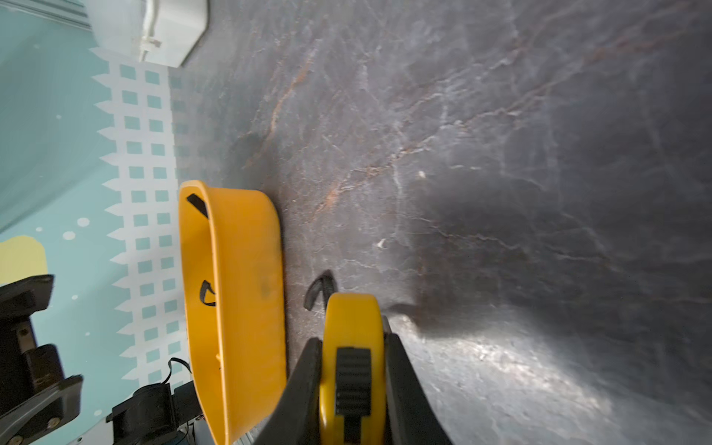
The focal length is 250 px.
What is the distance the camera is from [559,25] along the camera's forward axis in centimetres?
8.8

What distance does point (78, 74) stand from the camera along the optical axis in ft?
1.92

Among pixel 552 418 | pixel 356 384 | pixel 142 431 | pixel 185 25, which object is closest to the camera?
pixel 356 384

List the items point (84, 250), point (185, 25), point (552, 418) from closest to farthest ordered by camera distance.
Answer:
point (552, 418)
point (185, 25)
point (84, 250)

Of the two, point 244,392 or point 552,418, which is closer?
point 552,418

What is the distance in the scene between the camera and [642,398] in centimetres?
8.0

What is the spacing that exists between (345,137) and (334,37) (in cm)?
6.5

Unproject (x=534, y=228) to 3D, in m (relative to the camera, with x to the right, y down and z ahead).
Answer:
(0.072, 0.005, 0.097)

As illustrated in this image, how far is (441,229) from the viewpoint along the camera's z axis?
12.6 cm

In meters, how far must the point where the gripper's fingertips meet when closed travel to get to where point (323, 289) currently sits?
0.11

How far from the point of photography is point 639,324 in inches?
3.11

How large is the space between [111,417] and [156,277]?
35.4cm

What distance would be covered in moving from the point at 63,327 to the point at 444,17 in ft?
3.03

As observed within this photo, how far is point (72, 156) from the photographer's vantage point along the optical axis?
1.912 feet

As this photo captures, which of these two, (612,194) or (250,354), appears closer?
(612,194)

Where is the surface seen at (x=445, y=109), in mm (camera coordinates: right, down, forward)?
(46, -47, 120)

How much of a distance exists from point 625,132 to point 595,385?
81mm

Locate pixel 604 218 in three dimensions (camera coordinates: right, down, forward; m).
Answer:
(0.085, 0.001, 0.083)

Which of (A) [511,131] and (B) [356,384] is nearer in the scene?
(B) [356,384]

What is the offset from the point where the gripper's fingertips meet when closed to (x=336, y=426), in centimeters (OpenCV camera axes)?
(-0.5, 0.7, -2.2)

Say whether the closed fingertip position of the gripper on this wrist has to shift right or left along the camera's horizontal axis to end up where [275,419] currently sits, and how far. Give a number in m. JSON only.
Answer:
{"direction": "left", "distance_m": 0.019}

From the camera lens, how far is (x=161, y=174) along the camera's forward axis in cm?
70.0

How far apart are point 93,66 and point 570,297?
94.1 cm

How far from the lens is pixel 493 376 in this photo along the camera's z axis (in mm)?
113

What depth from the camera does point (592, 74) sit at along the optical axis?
0.08 m

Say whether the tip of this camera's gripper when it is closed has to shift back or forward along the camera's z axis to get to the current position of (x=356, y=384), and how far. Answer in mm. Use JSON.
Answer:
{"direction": "back", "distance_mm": 18}

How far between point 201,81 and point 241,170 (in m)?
0.23
